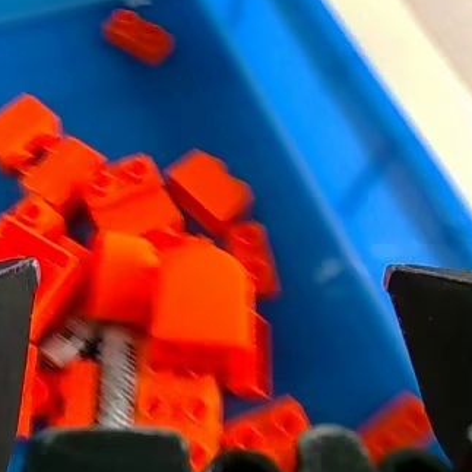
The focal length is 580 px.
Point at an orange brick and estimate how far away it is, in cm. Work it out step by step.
Position in the image: (205, 190)
Endpoints: (176, 162), (237, 216)
Size in pixels = √((237 − 176)² + (216 − 162)²) = 81 px
Actual size ≈ 3.4 cm
Distance from the camera = focal length × actual size ÷ size in pixels = 580 × 3.4 ÷ 81 = 24.3 cm
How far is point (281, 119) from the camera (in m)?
0.257
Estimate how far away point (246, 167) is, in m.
0.253
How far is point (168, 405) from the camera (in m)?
0.191
